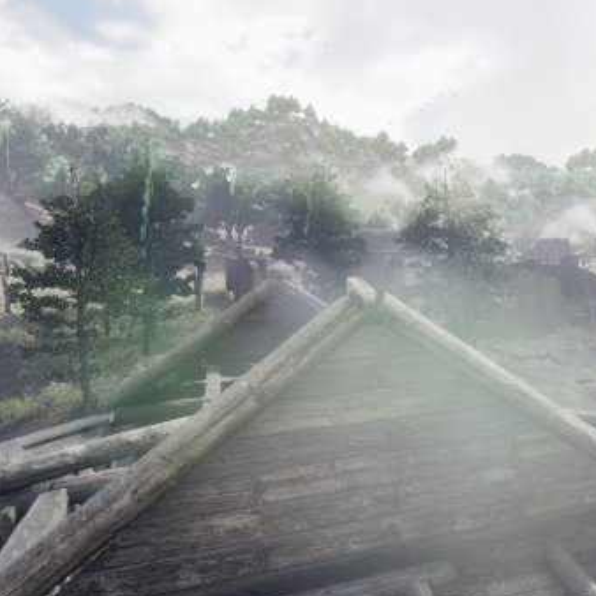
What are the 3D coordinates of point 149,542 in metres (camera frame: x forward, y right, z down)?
(6.17, -1.39, 2.37)

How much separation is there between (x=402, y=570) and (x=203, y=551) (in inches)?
82.9

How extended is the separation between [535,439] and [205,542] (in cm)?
384

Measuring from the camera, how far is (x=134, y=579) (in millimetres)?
6182

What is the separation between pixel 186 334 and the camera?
40955 millimetres

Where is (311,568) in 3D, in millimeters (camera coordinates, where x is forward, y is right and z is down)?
(6413, 205, 2860)

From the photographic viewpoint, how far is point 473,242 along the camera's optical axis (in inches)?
997

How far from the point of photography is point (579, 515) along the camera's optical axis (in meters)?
6.82

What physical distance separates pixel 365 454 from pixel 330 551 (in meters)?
1.07

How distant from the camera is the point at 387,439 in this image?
6405 mm

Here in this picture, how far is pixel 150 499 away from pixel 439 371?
3.23 metres

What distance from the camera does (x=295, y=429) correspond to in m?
6.26

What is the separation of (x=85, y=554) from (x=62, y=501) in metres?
4.20

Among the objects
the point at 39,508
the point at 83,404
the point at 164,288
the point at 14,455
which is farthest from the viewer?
the point at 164,288

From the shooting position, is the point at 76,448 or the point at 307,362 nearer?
the point at 307,362

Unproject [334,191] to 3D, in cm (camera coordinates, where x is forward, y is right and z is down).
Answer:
(3271, 225, -626)

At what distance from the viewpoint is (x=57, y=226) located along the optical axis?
23257mm

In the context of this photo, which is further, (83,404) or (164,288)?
(164,288)

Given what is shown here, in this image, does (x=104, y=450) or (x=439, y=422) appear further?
(x=104, y=450)

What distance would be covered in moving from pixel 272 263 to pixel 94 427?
67881 mm

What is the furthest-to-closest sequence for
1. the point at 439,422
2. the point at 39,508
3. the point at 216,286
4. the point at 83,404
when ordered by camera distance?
the point at 216,286 → the point at 83,404 → the point at 39,508 → the point at 439,422

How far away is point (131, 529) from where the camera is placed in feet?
20.1

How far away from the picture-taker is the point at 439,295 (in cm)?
2550
